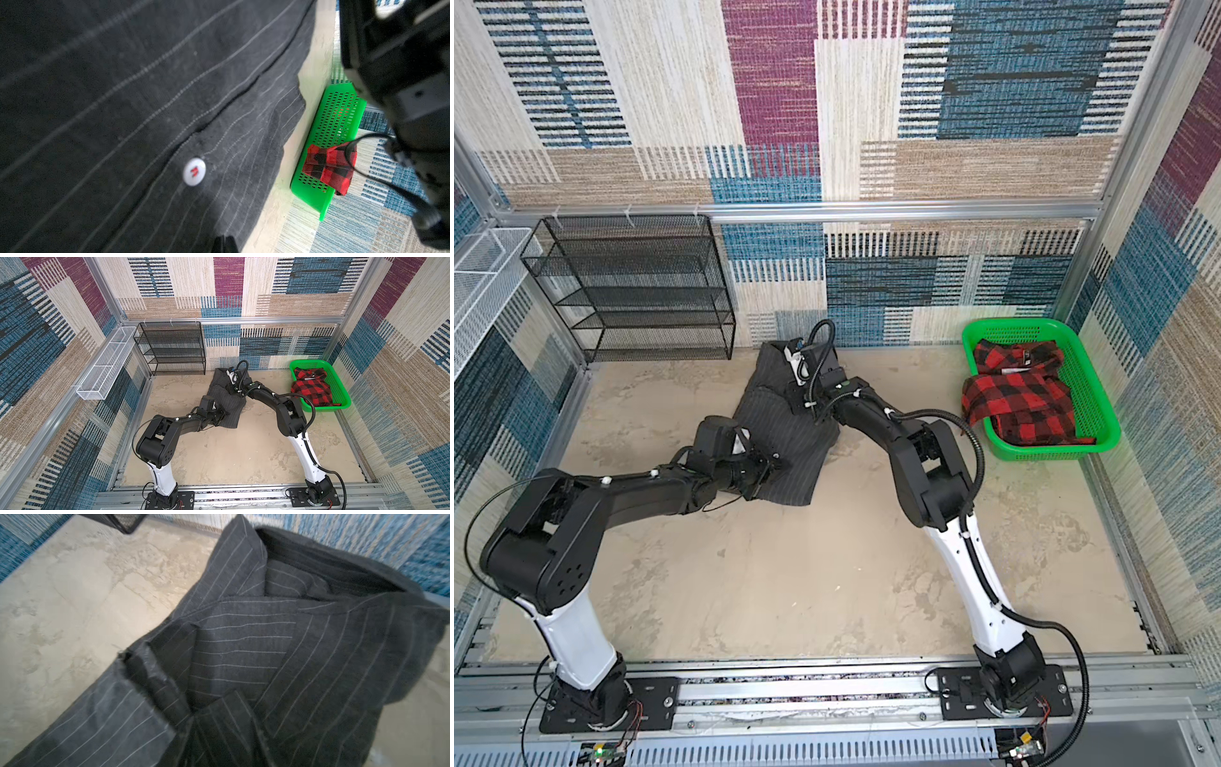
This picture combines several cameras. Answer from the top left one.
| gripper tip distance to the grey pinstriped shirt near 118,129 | 7.6cm |
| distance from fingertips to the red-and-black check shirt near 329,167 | 39.0cm |
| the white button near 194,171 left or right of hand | Left |
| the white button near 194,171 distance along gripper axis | 0.8cm |
